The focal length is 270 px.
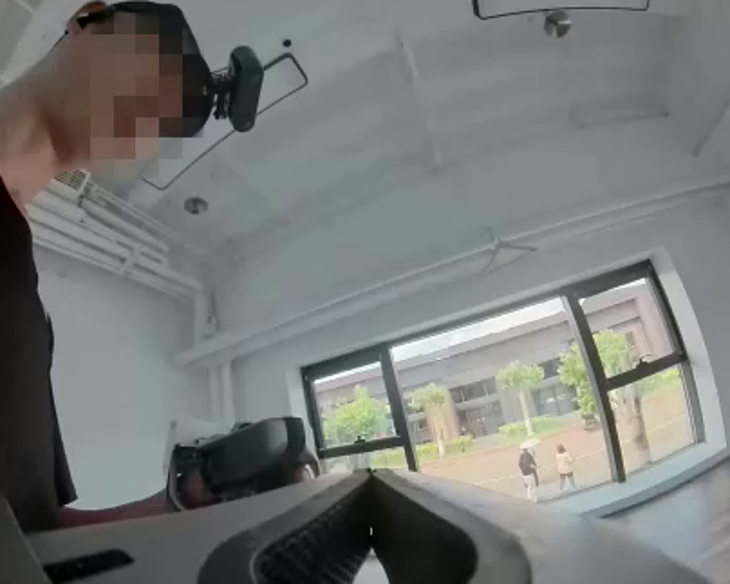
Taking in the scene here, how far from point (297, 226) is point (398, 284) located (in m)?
1.305

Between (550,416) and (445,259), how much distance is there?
144.6 cm

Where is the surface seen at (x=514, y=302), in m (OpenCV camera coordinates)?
(1.180, 0.060, 2.011)

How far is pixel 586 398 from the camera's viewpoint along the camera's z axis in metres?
1.608

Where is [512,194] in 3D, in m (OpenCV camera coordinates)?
(1.111, -0.775, 1.929)

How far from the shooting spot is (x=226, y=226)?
251.3 cm

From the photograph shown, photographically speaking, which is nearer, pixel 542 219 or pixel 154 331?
pixel 542 219

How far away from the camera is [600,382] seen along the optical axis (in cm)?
156.9

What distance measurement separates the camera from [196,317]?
230.8cm

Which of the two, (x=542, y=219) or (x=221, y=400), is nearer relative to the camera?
(x=542, y=219)

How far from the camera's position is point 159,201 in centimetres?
202.6

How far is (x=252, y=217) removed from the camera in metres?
2.492

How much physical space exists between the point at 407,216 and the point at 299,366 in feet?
5.394

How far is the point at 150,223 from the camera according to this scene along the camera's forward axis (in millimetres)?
1997

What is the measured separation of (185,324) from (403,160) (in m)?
2.580

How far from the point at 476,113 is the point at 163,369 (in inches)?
134.98

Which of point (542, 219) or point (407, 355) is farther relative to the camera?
point (407, 355)

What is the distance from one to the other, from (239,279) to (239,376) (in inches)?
38.87

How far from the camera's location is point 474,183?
206.9 centimetres

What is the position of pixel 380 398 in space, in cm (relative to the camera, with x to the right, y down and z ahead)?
(13.0, 90.2, 219.4)

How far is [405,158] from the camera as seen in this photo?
2257mm
